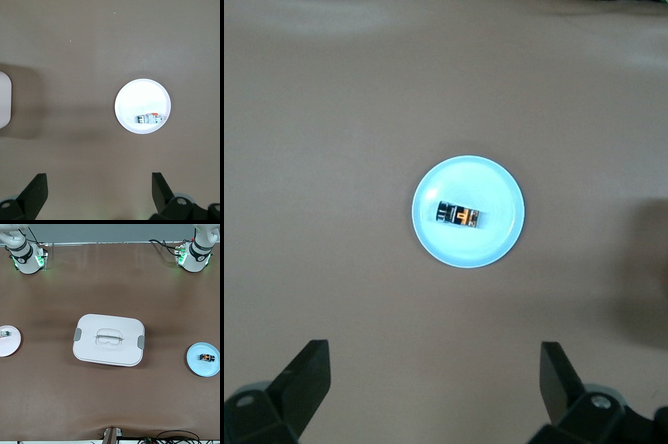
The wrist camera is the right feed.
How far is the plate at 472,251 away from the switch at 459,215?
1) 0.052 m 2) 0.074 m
2) 0.074 m

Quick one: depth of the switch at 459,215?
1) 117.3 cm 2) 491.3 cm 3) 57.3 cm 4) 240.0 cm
3) 57.3 cm

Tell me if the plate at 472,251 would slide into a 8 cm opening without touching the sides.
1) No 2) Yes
1) No

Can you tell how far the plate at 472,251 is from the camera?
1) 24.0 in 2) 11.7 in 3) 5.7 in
1) 24.0 in

